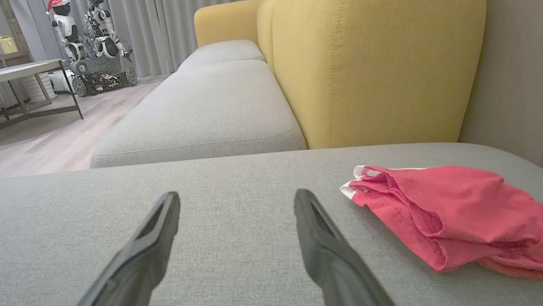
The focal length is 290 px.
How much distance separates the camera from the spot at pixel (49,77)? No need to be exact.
Approx. 122 inches.
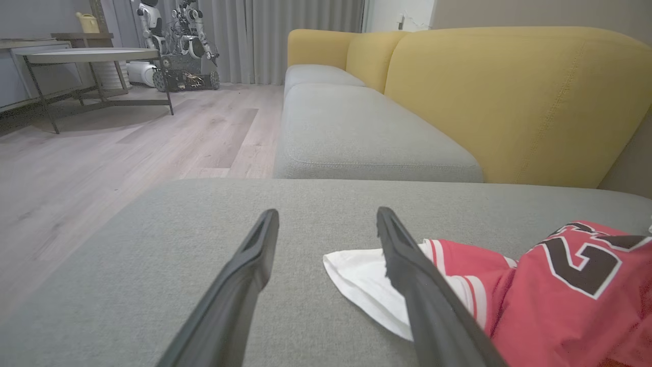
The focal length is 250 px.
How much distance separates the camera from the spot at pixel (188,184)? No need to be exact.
Approx. 17 inches.
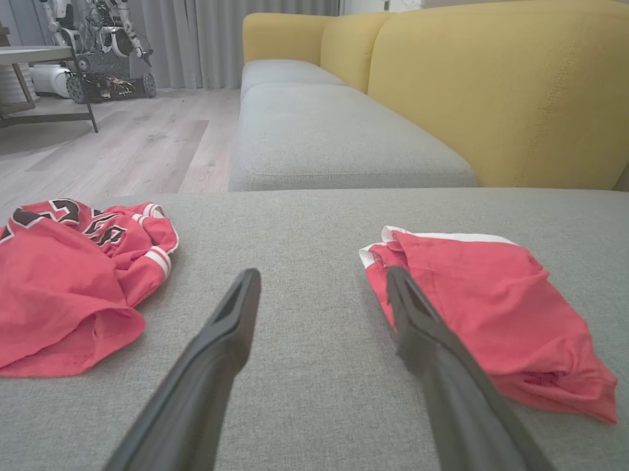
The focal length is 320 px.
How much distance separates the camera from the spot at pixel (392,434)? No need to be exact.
Approx. 8 inches.
